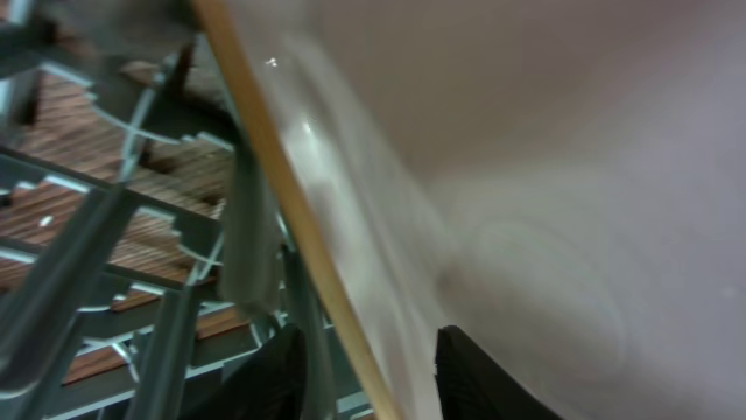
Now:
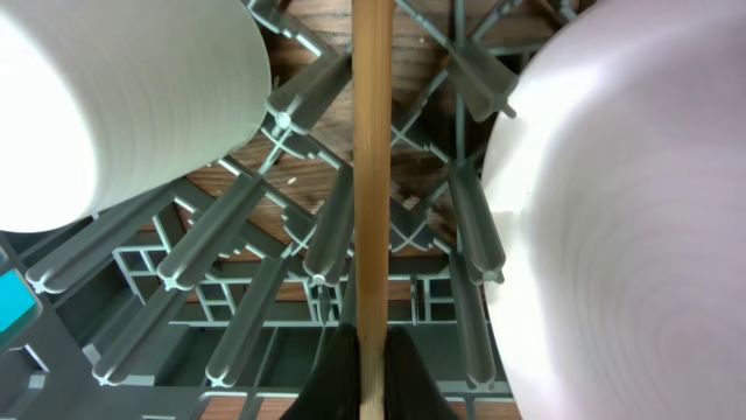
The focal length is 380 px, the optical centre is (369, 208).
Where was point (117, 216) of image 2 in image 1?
out of view
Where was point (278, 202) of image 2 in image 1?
[19, 258]
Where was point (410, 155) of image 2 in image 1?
[193, 151]
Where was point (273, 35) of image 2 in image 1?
out of view
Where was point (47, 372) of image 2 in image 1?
out of view
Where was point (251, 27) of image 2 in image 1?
out of view
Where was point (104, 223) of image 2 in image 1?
out of view
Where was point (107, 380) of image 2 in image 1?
out of view
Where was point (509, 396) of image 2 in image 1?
hidden
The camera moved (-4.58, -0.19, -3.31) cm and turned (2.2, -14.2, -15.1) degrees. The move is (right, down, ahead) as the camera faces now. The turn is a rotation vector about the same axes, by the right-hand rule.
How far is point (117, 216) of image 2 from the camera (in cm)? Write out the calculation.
In image 1: out of view, so can't triangulate
Depth by eye ≈ 16.9 cm
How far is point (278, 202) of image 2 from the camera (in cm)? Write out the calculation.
In image 1: (19, 258)
Lens distortion: small
Corrected for the turn = (19, 258) rotated by (-2.2, 14.2, 15.1) degrees = (160, 196)
Shift in x = 160 − 278 = -118 px
Pixels from centre = 160 − 369 = -209 px
Depth = (focal length × move right − pixels from centre × move ahead) / shift = (380 × (-4.58) − (-209) × (-3.31)) / (-118) = (-1740.4 − 691.79) / (-118) = -2432.19 / (-118) = 20.6 cm
